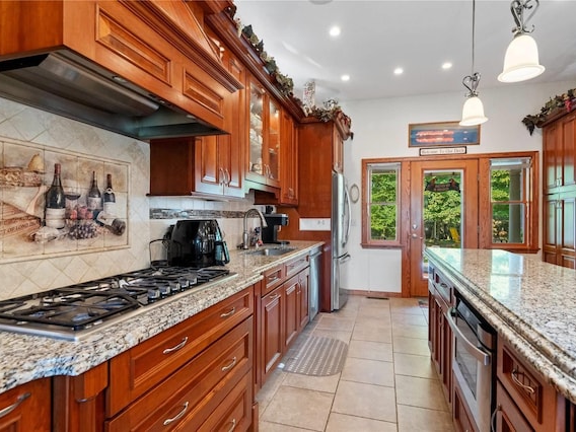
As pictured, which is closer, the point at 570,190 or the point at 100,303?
the point at 100,303

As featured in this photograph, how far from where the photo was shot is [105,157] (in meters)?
1.60

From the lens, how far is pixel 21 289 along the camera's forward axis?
121 cm

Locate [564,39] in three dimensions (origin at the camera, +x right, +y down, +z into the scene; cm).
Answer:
(287, -184, 308)

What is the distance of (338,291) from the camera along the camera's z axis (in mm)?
3896

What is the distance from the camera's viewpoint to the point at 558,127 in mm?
3791

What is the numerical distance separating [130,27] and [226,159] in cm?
115

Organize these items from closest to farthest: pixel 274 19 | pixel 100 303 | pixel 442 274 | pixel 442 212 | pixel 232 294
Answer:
pixel 100 303
pixel 232 294
pixel 442 274
pixel 274 19
pixel 442 212

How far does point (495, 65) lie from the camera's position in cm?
367

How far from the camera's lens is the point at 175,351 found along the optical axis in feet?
3.60

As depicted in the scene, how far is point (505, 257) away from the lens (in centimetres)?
223

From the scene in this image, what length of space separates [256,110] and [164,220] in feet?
4.40

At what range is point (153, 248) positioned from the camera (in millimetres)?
1914

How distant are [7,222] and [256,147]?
1.88m

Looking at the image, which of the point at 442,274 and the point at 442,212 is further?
the point at 442,212

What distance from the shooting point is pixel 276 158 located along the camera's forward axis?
3221 millimetres

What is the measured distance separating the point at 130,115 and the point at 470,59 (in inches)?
148

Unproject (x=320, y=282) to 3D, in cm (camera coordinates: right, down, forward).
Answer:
(42, 84, 384)

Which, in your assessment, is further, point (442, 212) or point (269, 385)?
point (442, 212)

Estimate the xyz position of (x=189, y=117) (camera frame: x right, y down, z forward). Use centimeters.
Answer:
(-47, -47, 148)

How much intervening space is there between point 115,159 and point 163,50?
700mm

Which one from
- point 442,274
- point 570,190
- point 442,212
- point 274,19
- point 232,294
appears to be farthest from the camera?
point 442,212

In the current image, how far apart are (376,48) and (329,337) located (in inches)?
124
